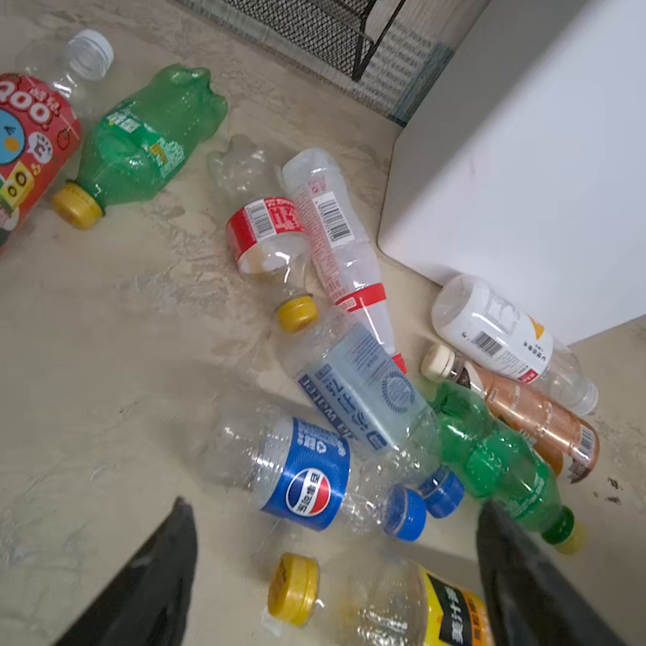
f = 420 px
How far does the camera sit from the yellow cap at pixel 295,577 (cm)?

22.8cm

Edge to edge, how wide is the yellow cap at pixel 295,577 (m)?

0.028m

